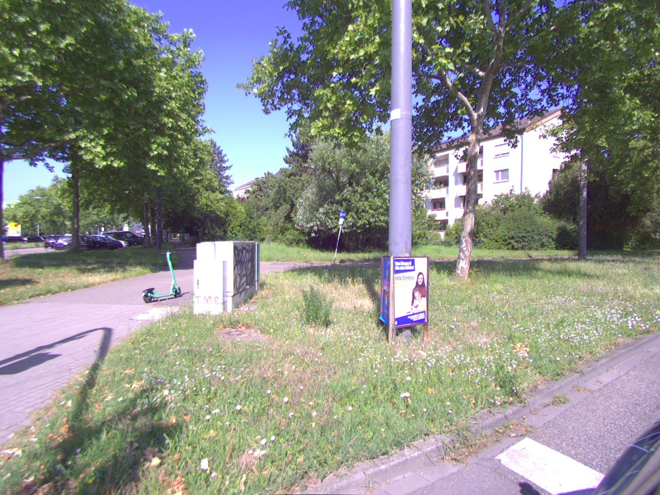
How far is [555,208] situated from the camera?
4115 cm

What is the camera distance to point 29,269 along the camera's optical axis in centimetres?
1520

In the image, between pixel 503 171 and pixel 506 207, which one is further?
pixel 503 171

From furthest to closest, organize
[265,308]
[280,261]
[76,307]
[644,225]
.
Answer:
[644,225], [280,261], [76,307], [265,308]

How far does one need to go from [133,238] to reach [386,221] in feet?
123

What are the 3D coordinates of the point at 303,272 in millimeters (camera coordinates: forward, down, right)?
(14859, 885, -967)

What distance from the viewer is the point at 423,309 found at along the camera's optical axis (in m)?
8.12

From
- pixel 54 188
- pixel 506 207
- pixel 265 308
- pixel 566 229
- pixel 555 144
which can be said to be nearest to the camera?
pixel 265 308

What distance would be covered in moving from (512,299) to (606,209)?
1433 inches

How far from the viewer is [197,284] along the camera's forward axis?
8.12 meters

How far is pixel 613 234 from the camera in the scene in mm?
39976

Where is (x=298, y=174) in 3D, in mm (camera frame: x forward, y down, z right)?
(36680, -6353, -2870)

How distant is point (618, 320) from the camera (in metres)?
6.41

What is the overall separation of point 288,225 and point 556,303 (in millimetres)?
28123

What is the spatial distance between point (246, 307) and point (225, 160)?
214 feet

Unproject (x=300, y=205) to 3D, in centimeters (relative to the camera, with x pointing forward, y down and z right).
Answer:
(3029, -301, -226)

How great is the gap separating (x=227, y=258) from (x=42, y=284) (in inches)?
281

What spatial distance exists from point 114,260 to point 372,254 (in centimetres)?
1534

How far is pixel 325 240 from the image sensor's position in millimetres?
34809

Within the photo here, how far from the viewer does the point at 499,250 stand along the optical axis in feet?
111

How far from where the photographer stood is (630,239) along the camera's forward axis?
145 feet

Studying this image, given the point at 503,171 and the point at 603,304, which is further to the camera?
the point at 503,171

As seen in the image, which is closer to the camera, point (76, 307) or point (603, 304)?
point (603, 304)
